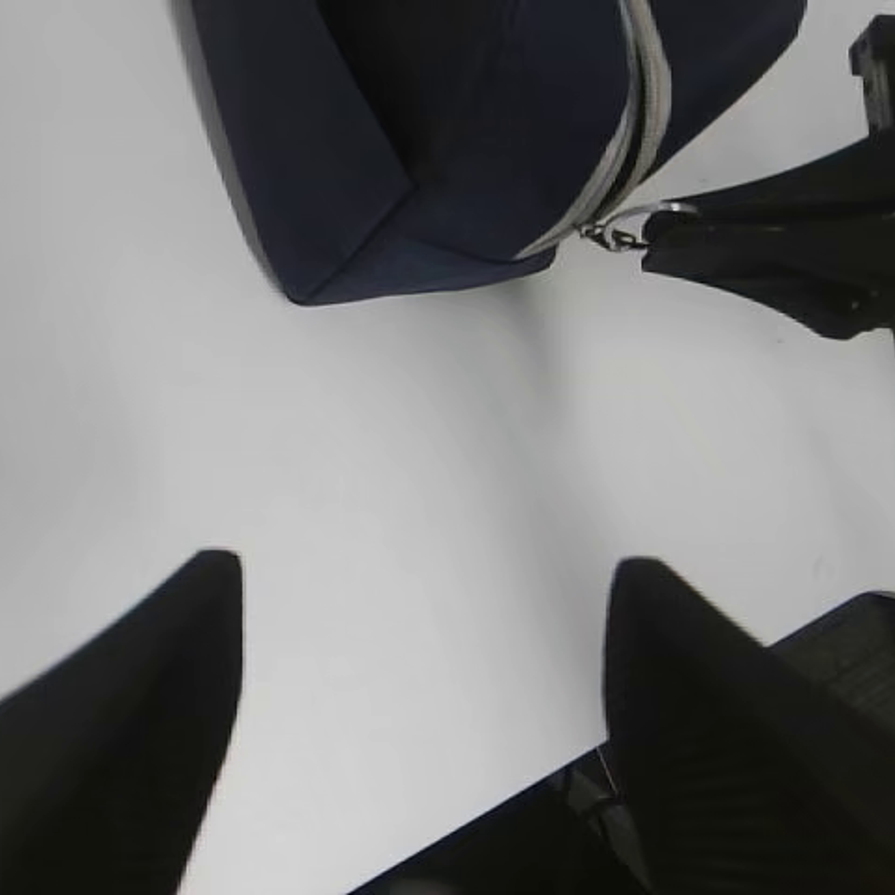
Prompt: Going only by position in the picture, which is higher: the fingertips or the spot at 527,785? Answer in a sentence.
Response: In the picture, the fingertips appear higher than the spot at 527,785.

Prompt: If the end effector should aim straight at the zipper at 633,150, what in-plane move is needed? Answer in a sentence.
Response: Shift it 5.4 cm right and 5.1 cm up.

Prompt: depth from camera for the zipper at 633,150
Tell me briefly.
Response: Somewhere near 24.8 cm.

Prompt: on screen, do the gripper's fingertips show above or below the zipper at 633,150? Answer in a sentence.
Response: The gripper's fingertips appear below the zipper at 633,150 in the picture.

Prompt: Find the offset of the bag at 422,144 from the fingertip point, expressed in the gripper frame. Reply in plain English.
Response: 0.3 cm left, 5.2 cm up and 16.8 cm forward in the gripper frame.

